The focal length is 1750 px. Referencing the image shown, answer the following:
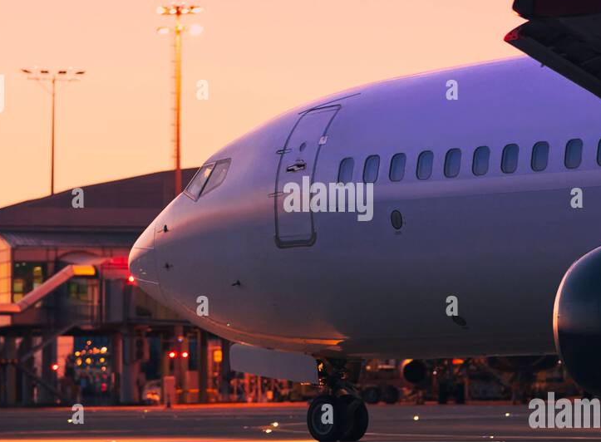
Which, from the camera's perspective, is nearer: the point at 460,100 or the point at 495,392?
the point at 460,100

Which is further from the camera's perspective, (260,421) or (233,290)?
(260,421)

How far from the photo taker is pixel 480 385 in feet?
247

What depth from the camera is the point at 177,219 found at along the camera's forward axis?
2278 centimetres

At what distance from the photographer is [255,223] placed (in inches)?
840

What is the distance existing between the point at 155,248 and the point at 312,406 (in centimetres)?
370

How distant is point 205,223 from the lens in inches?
874

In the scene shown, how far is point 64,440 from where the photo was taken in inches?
947

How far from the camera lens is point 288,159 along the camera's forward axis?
2142cm

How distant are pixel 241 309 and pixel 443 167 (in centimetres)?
362

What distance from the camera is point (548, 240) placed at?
1777 cm

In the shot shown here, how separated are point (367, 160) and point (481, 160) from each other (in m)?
1.86

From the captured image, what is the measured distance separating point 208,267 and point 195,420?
19057mm

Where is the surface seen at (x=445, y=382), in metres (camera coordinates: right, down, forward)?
(5.79, 6.44, 69.48)

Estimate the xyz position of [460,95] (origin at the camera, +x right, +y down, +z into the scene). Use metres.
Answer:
(1.80, -1.42, 19.66)

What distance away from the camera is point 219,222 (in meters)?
21.9

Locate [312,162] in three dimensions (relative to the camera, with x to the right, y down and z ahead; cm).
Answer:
(14, -71, 2105)

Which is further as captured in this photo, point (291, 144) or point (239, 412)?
point (239, 412)

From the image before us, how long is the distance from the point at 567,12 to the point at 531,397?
57268mm

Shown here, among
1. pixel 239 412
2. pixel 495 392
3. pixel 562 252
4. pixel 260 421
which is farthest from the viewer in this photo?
pixel 495 392

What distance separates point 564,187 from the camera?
58.1ft

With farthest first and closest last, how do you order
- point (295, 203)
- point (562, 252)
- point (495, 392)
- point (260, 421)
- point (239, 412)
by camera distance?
1. point (495, 392)
2. point (239, 412)
3. point (260, 421)
4. point (295, 203)
5. point (562, 252)

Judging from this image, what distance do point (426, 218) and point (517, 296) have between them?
5.17 feet
